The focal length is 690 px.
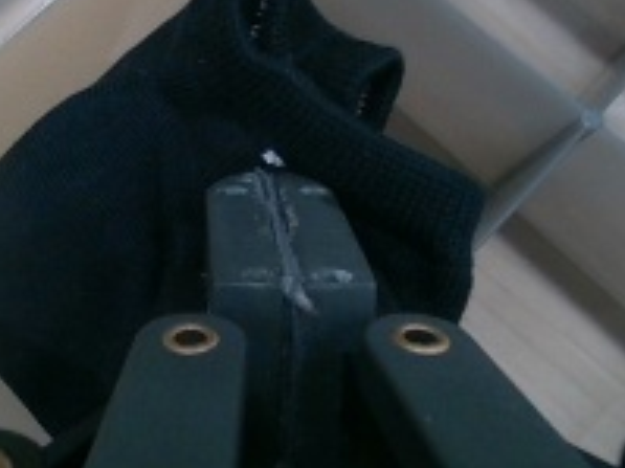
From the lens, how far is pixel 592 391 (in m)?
0.182

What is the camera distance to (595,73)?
0.199 meters

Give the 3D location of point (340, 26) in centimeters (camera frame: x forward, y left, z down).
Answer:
(17.8, -0.7, -5.4)

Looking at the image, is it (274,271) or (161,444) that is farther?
(274,271)

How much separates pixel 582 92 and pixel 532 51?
0.057 ft

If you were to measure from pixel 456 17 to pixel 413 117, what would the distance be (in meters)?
0.045

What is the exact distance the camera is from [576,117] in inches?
5.57

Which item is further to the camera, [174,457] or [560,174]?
[560,174]

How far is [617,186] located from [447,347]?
96 mm

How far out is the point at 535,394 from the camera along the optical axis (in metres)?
0.180

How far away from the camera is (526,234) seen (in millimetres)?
188

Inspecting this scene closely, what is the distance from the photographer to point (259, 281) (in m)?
0.078

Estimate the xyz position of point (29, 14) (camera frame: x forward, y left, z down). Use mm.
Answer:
(99, 44, -34)

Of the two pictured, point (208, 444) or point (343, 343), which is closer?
point (208, 444)

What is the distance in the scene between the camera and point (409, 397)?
0.215 ft

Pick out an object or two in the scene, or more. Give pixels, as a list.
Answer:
- black sock (76, 212)

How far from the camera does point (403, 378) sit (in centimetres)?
6.8
